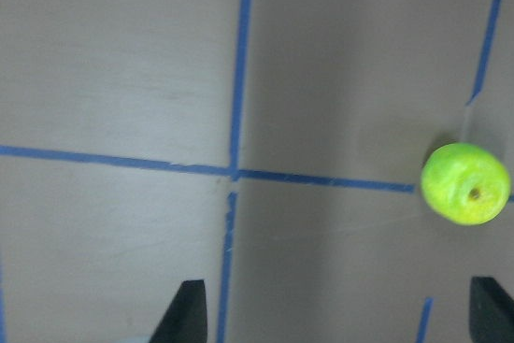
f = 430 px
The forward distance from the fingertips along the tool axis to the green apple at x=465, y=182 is 28.0 cm.
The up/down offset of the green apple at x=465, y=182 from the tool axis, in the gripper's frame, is 2.5 cm down.
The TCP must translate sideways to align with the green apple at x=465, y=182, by 15.2 cm to the right.
